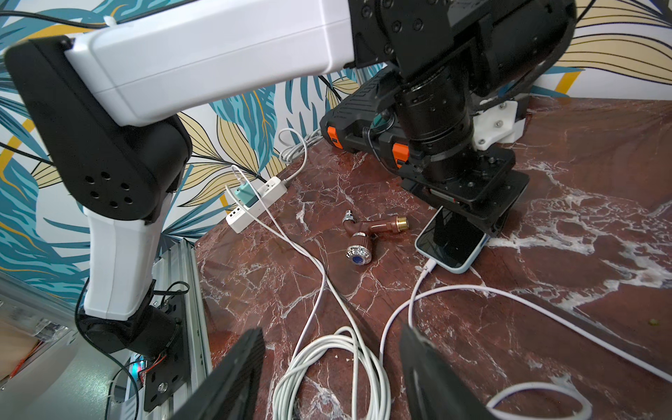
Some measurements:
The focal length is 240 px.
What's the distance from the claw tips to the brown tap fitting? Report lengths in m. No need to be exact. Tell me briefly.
Estimated at 0.29 m.
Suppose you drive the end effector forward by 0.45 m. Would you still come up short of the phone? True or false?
false
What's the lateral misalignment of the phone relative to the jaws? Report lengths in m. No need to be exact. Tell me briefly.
Something like 0.15 m to the right.
